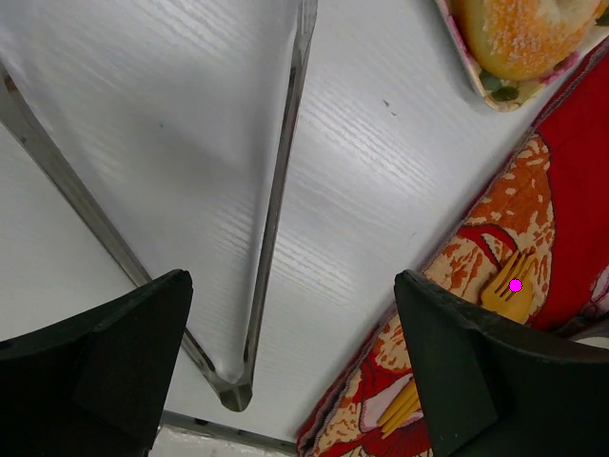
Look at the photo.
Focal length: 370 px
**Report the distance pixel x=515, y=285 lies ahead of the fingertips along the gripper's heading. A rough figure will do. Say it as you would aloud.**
six centimetres

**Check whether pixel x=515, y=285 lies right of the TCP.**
yes

